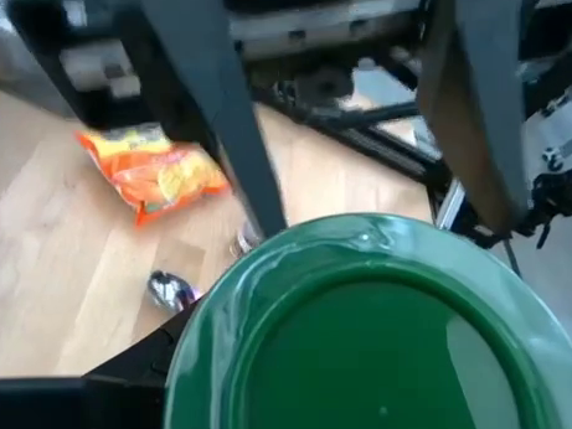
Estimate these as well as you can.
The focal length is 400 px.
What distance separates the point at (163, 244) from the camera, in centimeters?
Maybe 41 cm.
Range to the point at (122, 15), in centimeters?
The point at (122, 15) sits about 10 cm away.
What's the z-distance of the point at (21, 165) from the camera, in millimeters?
Maybe 376 mm.
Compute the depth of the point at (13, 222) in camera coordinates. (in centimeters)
Roughly 34 cm.
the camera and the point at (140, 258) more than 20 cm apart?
yes
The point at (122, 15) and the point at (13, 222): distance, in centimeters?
About 32 cm, straight-line.
